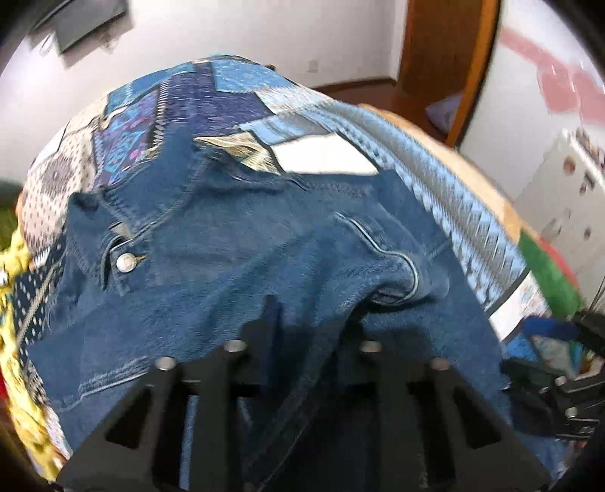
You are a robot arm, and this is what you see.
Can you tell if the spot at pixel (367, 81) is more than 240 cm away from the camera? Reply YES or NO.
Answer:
NO
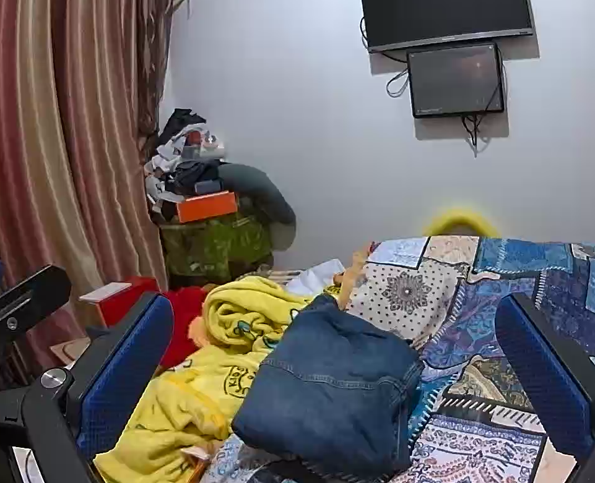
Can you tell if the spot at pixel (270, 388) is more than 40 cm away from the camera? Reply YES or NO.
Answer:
YES
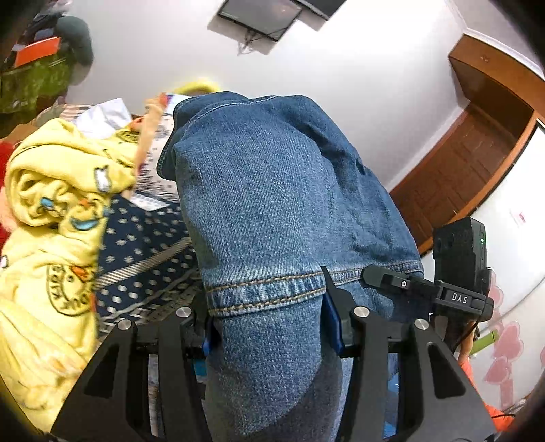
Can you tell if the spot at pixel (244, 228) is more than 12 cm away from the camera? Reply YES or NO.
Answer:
NO
